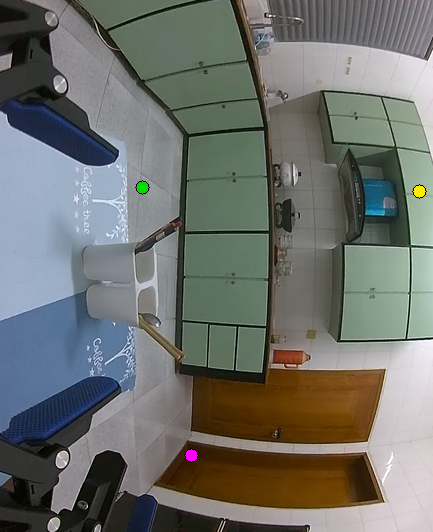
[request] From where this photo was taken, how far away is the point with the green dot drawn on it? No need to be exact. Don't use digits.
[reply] One hundred sixty-three centimetres
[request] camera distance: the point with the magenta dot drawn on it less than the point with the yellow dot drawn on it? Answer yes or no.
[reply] No
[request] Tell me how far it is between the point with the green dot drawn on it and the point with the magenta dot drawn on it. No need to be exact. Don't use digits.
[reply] Two hundred seventy-five centimetres
